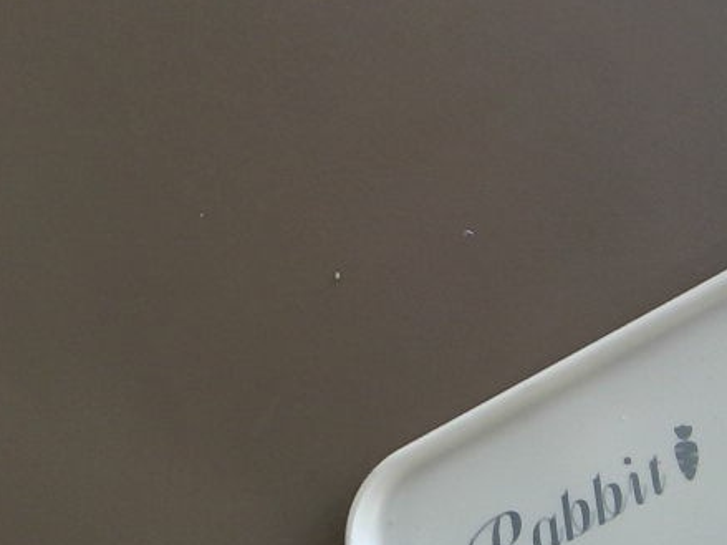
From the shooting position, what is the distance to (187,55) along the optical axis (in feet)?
0.886

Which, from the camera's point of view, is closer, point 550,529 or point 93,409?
point 550,529

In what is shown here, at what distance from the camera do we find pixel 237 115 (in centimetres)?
26.7

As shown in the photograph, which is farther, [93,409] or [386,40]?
[93,409]

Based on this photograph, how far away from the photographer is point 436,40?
252mm

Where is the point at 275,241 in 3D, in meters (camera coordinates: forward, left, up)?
(0.265, 0.030, 0.011)

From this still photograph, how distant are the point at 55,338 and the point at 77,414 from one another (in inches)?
1.11

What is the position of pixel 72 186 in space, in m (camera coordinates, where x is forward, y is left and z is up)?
(0.280, 0.103, 0.031)

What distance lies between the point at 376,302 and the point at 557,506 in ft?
0.291

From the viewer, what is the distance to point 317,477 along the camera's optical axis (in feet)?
0.862

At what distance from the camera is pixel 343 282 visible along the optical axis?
0.853 ft

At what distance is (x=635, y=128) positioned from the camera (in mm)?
239

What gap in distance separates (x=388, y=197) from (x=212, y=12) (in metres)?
0.089

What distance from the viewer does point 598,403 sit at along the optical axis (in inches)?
9.50

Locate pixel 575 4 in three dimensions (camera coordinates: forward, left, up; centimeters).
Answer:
(24.2, -6.8, 8.6)

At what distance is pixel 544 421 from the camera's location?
245 millimetres

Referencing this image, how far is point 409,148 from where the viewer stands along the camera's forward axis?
25.4 cm

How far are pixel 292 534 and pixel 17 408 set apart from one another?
11.0 cm

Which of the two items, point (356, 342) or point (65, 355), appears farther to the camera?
point (65, 355)

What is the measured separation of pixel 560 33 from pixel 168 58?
0.134 metres

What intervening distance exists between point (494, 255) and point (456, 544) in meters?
0.096
